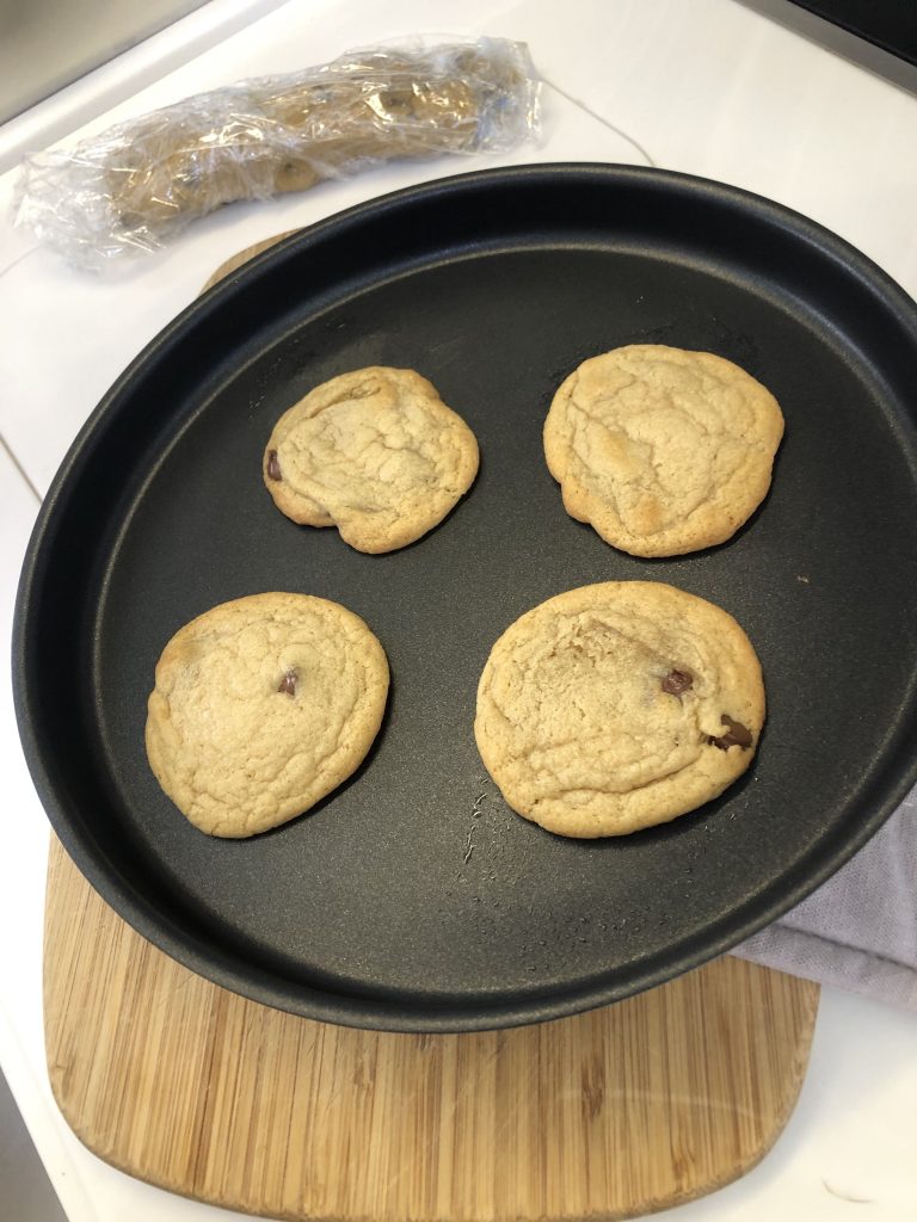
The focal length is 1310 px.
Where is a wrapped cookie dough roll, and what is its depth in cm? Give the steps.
Pixel: (274, 141)
Opposite edges: (13, 210), (530, 71)
Size in pixels = √((530 − 13)² + (210 − 71)²) = 535 px
Actual size ≈ 23.4 cm
Distance from the camera = focal length × actual size ÷ size in pixels = 1310 × 23.4 ÷ 535 = 57.3 cm
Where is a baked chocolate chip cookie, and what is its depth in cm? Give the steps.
Pixel: (619, 709)
Opposite edges: (479, 748), (758, 667)
Size in pixels = √((758 − 479)² + (748 − 667)²) = 291 px
Actual size ≈ 9.1 cm
Distance from the camera = focal length × actual size ÷ size in pixels = 1310 × 9.1 ÷ 291 = 41.0 cm
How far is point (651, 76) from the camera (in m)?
0.585
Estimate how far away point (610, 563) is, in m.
0.442
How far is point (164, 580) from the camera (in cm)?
47.4
